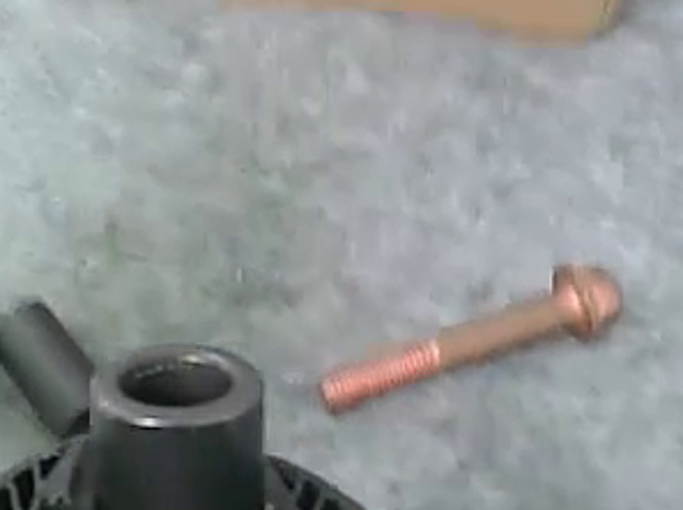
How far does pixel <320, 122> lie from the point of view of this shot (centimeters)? Looks like 30.2 cm.
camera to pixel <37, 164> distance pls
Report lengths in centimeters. About 29.3 cm.
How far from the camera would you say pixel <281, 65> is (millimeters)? 313 mm.
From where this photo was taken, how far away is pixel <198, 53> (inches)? Maybe 12.4 in.
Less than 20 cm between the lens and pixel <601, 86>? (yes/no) no
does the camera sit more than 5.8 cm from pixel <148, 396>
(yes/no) yes
